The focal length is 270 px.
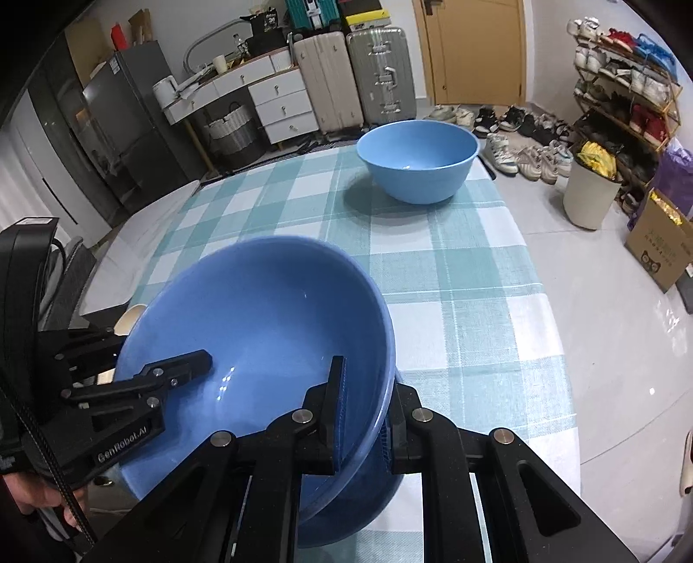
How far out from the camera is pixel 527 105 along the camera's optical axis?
148.1 centimetres

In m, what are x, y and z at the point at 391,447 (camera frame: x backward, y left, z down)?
(-0.070, -0.010, 0.044)

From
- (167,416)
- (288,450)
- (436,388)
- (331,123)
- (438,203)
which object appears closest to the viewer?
(288,450)

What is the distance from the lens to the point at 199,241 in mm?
432

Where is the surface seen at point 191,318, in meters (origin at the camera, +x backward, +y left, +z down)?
(-0.164, 0.120, 0.013)

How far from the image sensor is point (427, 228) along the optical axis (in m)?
0.33

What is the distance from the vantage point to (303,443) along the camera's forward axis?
0.07 m

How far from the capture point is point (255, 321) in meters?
0.18

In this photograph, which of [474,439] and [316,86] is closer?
[474,439]

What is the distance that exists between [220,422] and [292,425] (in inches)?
4.78

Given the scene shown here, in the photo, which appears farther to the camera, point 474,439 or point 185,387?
point 185,387

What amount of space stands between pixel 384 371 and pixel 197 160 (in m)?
2.32

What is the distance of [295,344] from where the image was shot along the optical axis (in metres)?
0.18

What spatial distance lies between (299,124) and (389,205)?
1527 millimetres

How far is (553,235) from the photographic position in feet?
2.65

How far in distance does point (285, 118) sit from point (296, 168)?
1.30m

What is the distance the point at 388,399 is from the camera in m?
0.09

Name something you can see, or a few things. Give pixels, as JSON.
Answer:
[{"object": "fridge", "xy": [126, 117]}]
